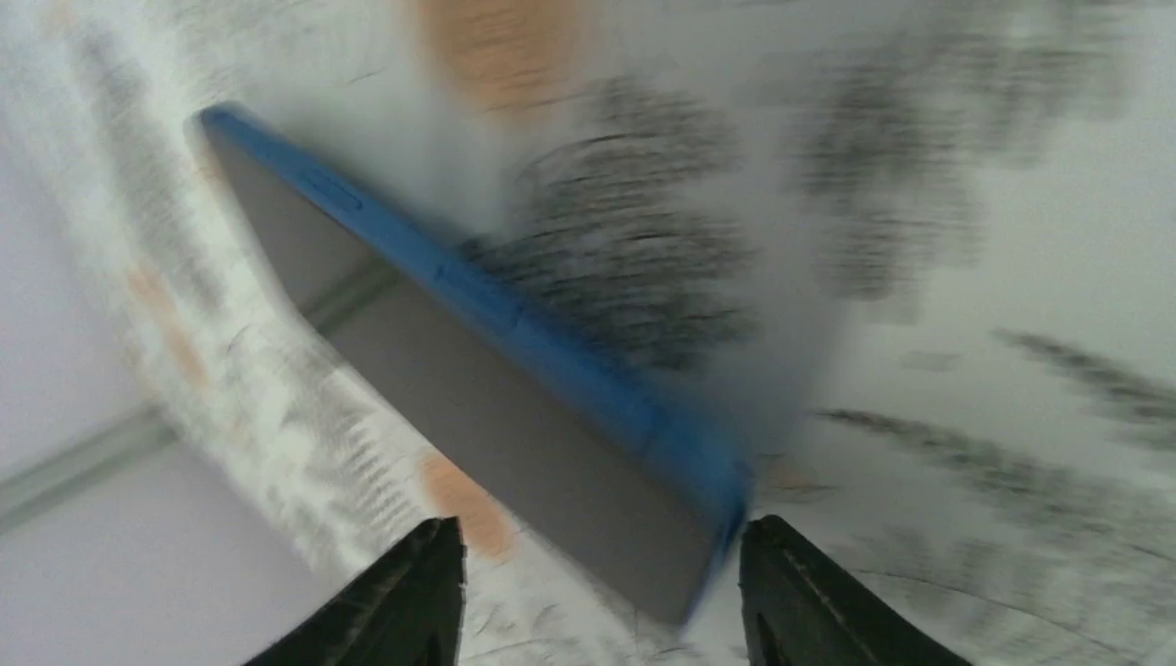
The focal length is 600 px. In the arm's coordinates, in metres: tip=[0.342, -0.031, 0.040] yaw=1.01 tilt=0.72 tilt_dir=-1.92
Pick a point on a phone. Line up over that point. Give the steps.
Phone: at (619, 472)
Going straight down, the gripper lands at: (642, 507)
Error right in the picture ~ -0.005 m
Error up in the picture ~ 0.006 m
Picture right, in the arm's axes = (cos(yaw), sin(yaw)) = (cos(1.01), sin(1.01)) = (0.532, 0.847)
Picture up, in the arm's axes = (-sin(yaw), cos(yaw)) = (-0.847, 0.532)
Move = error right * picture right + error up * picture up = -0.005 * (0.532, 0.847) + 0.006 * (-0.847, 0.532) = (-0.008, -0.001) m
Goal = tip + move = (0.342, -0.031) + (-0.008, -0.001) = (0.334, -0.032) m
Distance to move = sqrt((-0.008)**2 + (-0.001)**2) = 0.008 m
Lined up already (within 0.02 m)? 0.008 < 0.02, so yes
